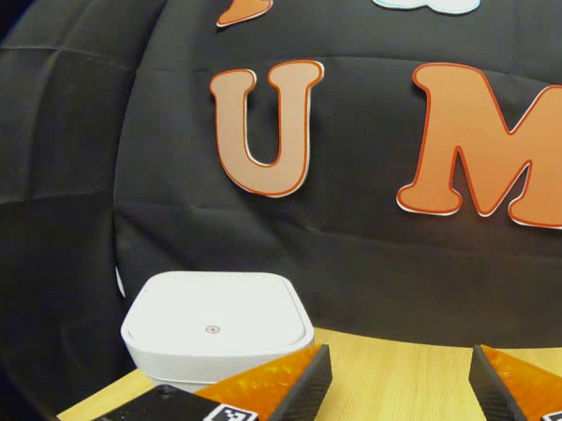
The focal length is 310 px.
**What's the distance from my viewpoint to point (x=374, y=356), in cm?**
56.0

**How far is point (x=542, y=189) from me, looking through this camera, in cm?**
36.1

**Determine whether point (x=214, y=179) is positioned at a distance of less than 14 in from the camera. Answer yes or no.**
no

